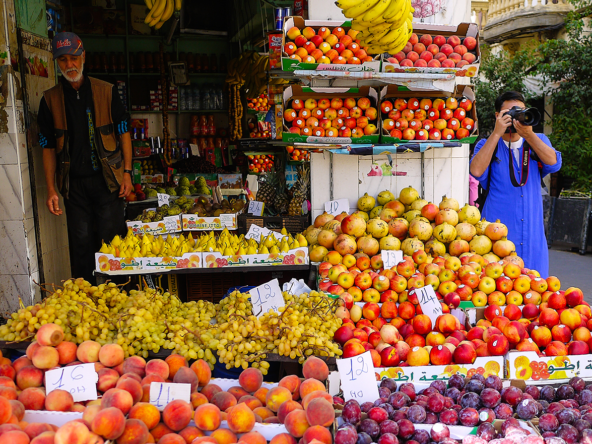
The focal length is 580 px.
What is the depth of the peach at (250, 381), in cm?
243.0
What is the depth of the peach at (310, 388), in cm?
230.1
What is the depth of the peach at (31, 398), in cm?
211.4
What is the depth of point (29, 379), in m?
2.273
